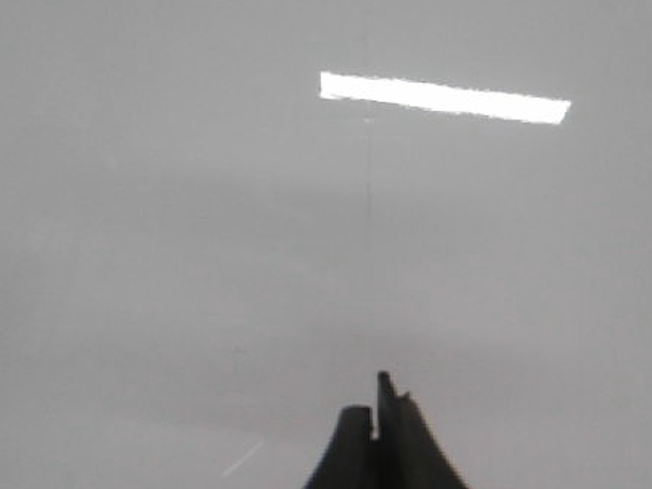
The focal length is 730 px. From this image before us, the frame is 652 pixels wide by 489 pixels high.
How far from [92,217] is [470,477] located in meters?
0.198

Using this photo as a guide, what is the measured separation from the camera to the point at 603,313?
0.302m

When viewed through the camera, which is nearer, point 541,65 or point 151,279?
point 541,65

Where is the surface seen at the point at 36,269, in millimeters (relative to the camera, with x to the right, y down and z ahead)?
(-123, 11, 319)

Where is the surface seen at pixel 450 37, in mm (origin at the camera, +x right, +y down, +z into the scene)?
(50, -83, 291)

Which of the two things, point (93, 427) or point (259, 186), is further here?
point (93, 427)

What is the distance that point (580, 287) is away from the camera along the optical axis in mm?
301

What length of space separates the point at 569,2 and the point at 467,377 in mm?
159

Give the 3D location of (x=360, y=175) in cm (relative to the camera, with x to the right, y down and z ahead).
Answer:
(1.4, -2.9, 30.2)

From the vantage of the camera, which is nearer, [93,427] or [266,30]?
[266,30]

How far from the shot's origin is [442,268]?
0.305 metres

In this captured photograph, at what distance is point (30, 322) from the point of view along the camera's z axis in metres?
0.323

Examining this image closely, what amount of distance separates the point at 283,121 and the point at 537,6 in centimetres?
11.1

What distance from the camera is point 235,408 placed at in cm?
32.2

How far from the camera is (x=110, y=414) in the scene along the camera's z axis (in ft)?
1.071

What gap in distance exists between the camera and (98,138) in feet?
1.010

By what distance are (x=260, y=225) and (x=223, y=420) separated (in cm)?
8.9

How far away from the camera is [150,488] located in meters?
0.331

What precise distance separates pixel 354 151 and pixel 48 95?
0.126 meters

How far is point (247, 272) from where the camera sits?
312 mm

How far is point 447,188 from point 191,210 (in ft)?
0.352
